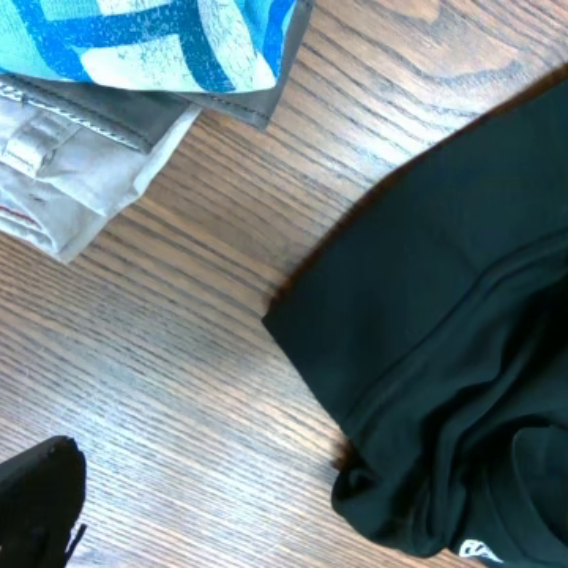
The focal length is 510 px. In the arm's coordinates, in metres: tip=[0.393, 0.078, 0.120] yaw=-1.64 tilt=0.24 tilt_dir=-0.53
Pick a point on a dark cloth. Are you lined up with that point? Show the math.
Dark cloth: at (543, 313)
Where the gripper would land: (296, 299)
Offset right in the picture ≈ 0.103 m
Offset up in the picture ≈ -0.006 m
Picture right, in the arm's axes = (cos(yaw), sin(yaw)) = (cos(-1.64), sin(-1.64)) = (-0.069, -0.998)
Picture up, in the arm's axes = (-sin(yaw), cos(yaw)) = (0.998, -0.069)
Move = offset right × picture right + offset up × picture up = 0.103 × (-0.069, -0.998) + (-0.006) × (0.998, -0.069) = (-0.013, -0.102) m
Goal = tip + move = (0.393, 0.078) + (-0.013, -0.102) = (0.380, -0.024) m
Distance to move = √((-0.013)² + (-0.102)²) = 0.103 m
Lined up (within 0.02 m)? 0.103 ≥ 0.02, so no
